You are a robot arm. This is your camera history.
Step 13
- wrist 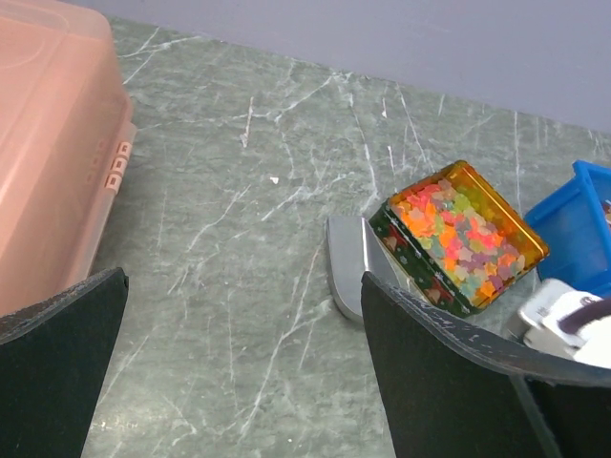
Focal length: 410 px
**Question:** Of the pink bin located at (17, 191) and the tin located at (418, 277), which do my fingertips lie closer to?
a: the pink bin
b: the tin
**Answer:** a

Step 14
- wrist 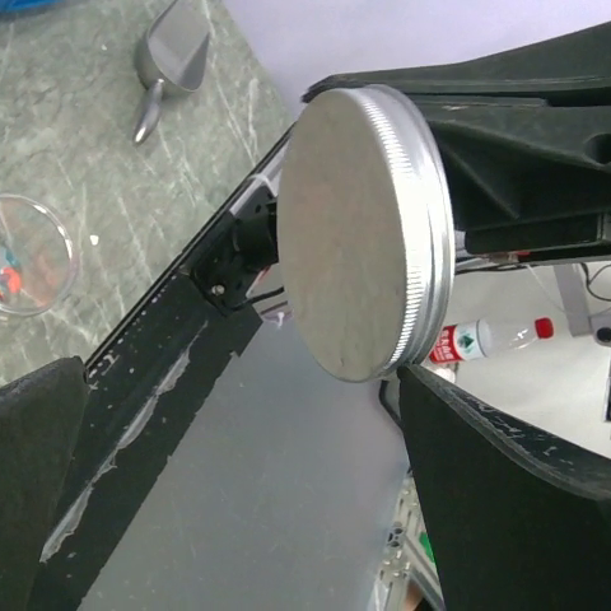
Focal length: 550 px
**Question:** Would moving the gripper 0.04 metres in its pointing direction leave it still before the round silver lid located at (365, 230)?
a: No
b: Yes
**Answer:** a

